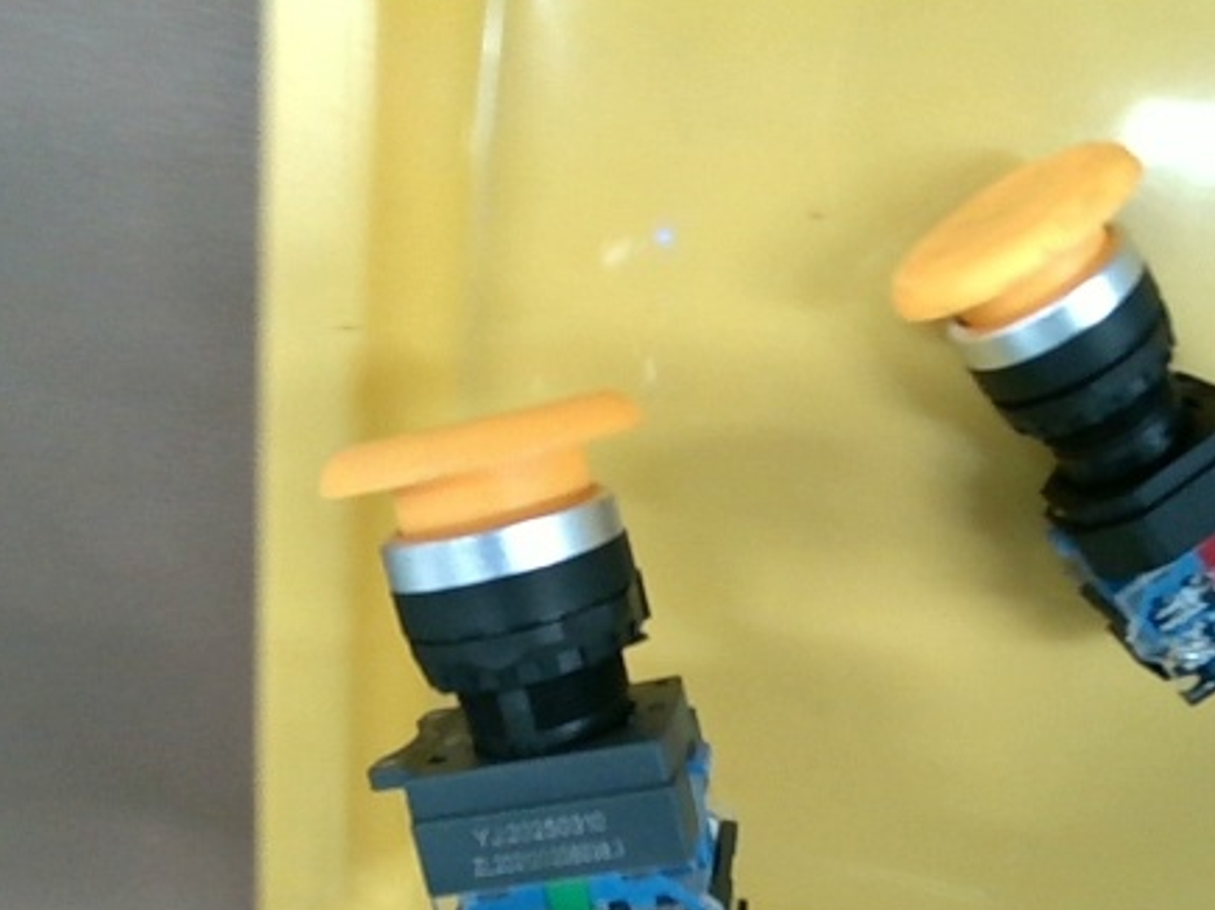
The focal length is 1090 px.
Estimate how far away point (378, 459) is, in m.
0.123
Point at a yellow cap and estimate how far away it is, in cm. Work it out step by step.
Position in the image: (1029, 235)
Endpoints: (911, 320), (1137, 161)
Size in the image = sqrt((1137 - 911)^2 + (320 - 161)^2) = 276 px
Real size: about 3.7 cm
Distance from the camera = focal length * real size / size in the image = 1090 * 3.7 / 276 = 14.6 cm
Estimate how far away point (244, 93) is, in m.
0.169
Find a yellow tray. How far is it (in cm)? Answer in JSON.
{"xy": [638, 154], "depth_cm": 17.3}
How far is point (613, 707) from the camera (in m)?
0.127
